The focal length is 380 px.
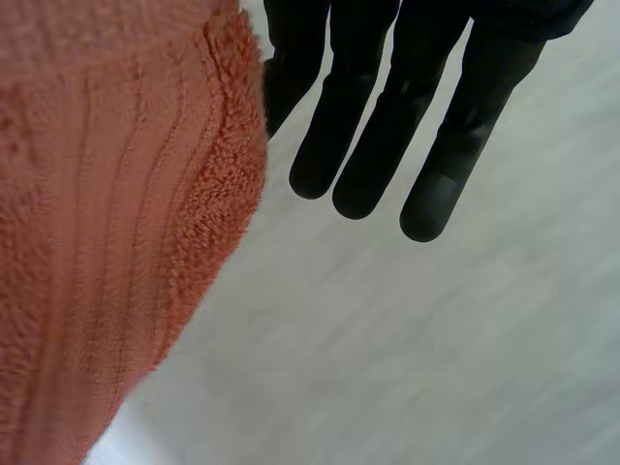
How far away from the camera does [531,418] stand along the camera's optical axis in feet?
1.759

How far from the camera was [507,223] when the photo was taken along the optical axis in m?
0.553

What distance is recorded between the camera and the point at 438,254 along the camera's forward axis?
55.7 cm

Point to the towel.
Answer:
[108,223]

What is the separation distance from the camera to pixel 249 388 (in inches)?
22.21

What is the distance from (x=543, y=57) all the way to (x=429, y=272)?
364mm

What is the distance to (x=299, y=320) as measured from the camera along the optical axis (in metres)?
0.565

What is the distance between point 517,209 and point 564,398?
0.902ft

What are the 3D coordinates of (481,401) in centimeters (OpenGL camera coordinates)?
(25.1, -24.7, -54.2)

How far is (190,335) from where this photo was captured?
0.575 m

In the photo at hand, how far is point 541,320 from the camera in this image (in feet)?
1.781

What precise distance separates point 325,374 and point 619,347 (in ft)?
1.369

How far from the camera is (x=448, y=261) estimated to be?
55.6 centimetres

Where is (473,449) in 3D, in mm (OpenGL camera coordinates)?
(238, -315, -539)

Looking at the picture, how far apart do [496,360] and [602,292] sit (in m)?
0.180
